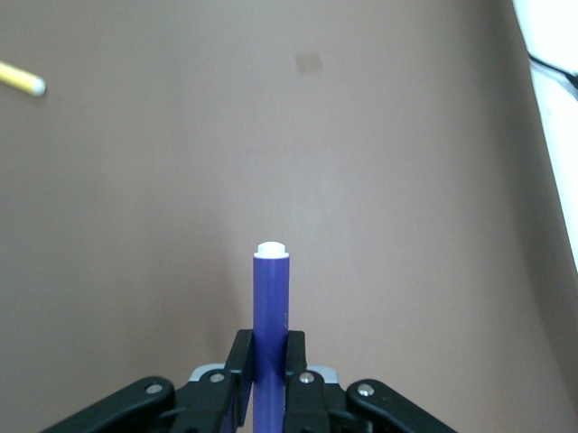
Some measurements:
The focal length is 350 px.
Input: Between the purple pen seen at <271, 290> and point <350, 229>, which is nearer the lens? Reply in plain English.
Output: Should be the purple pen seen at <271, 290>.
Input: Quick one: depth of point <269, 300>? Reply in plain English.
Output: It's roughly 15.0 centimeters from the lens.
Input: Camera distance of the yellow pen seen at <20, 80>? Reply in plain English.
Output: It's roughly 37.2 centimeters from the lens.
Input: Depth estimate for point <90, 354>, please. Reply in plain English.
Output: Close to 37.1 centimeters.
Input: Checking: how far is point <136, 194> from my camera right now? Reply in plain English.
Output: Looks like 38.5 centimeters.
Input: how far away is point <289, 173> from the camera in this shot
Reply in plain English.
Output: 40.1 centimeters, roughly.
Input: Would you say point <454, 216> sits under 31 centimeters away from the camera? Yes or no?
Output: no
